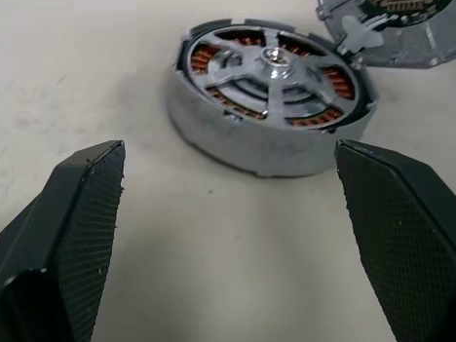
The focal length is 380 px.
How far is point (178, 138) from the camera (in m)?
0.173
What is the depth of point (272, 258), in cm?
13.1
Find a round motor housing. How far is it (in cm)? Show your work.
Location: (264, 96)
Opposite edges: (175, 65), (362, 133)
Size in the image = √((362 − 175)² + (133 − 65)²) = 199 px
True size ≈ 9.0 cm
Distance = focal length × true size / size in the image = 380 × 9.0 / 199 = 17.2 cm
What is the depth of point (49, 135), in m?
0.162
